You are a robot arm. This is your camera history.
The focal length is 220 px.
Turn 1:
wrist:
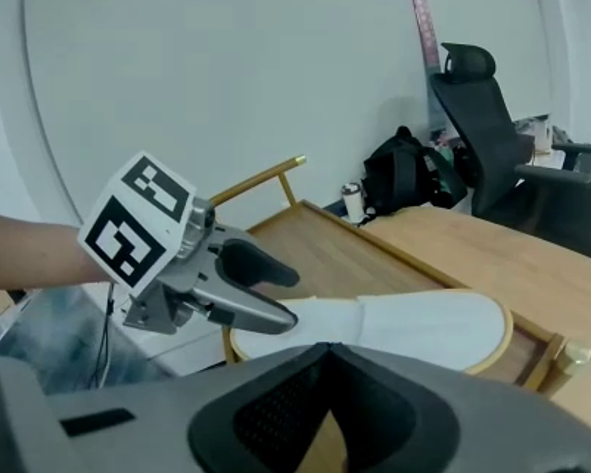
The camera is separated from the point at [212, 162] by 86.4cm.
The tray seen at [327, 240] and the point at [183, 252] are 33.1cm apart.
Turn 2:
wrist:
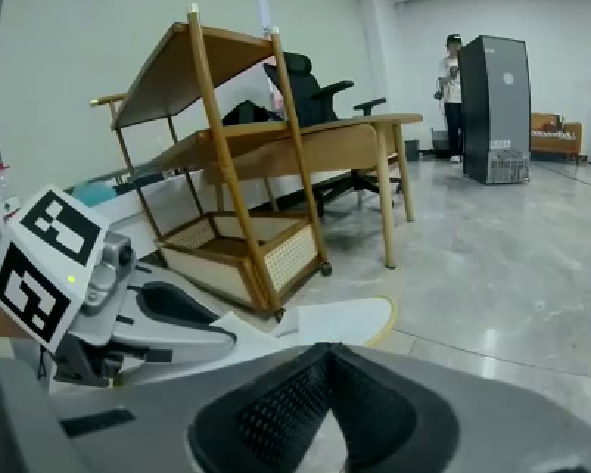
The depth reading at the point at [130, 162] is 84.4cm.
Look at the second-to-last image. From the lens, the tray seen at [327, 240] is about 46.6cm away.
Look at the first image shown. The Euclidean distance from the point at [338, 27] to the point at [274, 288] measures 106.9cm.
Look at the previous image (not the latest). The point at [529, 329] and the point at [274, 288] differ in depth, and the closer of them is the point at [529, 329].
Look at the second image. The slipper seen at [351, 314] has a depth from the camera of 24.7cm.
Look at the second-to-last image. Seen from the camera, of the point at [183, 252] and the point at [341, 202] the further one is the point at [341, 202].
